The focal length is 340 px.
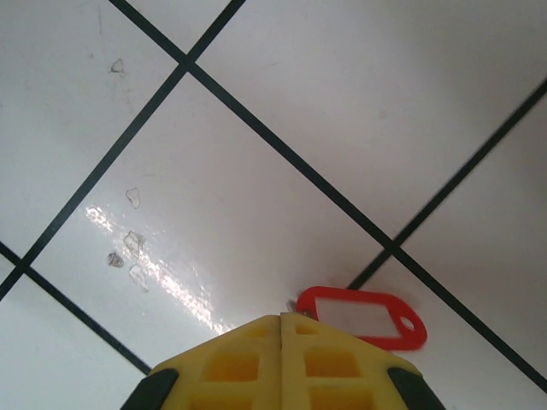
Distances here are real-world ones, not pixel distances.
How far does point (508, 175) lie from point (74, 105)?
15.9cm

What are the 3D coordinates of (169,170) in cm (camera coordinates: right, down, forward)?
(-3.8, -1.4, 12.4)

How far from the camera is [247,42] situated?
11.8cm

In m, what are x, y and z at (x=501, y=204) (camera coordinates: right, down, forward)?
(0.082, -0.001, 0.121)

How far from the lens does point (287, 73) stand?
0.12 m

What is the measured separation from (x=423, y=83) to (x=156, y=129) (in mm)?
96

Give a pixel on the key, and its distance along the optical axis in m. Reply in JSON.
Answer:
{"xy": [363, 319], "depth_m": 0.127}

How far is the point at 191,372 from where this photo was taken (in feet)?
0.21

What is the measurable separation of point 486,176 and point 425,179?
2.2 centimetres

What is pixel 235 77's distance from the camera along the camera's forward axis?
119mm

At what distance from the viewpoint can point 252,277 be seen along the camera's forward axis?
12.7cm

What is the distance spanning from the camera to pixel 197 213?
0.12 metres

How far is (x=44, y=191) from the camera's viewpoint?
126mm

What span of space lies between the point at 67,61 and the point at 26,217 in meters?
0.06

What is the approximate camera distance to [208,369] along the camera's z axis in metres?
0.07
